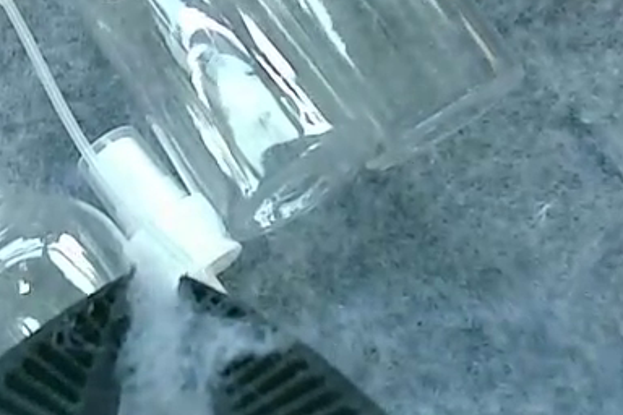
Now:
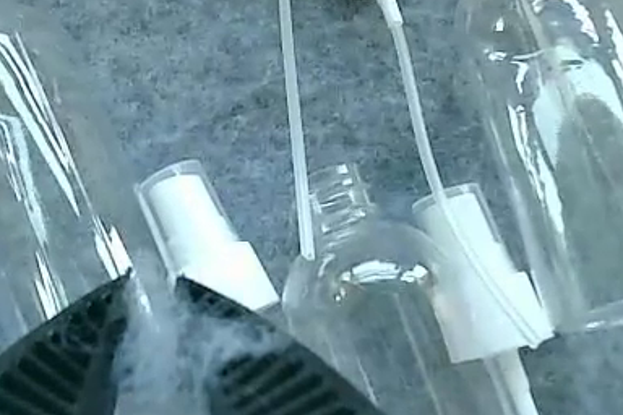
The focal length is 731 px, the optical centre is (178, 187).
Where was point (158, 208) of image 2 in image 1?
out of view
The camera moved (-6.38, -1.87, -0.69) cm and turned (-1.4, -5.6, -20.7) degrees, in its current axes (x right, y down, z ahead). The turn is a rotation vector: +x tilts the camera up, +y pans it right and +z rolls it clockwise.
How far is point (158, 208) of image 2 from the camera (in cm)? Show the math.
In image 1: out of view, so can't triangulate
Depth by eye ~ 18.4 cm
